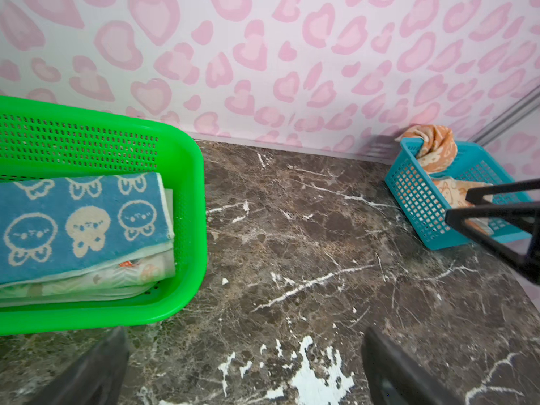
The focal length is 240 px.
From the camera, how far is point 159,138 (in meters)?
0.359

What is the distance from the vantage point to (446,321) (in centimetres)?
50.7

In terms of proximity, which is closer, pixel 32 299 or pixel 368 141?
pixel 32 299

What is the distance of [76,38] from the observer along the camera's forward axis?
342 millimetres

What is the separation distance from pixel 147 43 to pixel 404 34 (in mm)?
465

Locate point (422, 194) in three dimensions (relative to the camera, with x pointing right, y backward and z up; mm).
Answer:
(331, -578, 17)

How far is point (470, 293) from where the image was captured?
1.892ft

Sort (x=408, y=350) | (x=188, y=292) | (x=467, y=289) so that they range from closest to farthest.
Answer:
(x=188, y=292) → (x=408, y=350) → (x=467, y=289)

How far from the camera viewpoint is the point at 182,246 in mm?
311

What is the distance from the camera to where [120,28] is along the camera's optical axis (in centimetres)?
34.9

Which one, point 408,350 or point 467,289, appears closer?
point 408,350

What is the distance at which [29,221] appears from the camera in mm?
263

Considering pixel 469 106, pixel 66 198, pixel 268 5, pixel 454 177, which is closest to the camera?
pixel 66 198

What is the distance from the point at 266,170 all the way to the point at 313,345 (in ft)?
1.039

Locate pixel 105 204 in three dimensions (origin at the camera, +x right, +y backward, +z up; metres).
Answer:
(-0.230, -0.313, -0.002)

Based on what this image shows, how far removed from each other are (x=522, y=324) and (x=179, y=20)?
87.5 cm

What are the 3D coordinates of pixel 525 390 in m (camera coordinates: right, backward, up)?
(0.451, -0.495, -0.314)

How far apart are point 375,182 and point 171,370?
0.595 meters

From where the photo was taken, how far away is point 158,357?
0.944 ft

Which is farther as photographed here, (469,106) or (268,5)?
(469,106)

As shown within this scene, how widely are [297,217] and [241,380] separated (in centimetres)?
27.9

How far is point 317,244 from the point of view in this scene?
0.481 m

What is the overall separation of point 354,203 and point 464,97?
0.376 metres
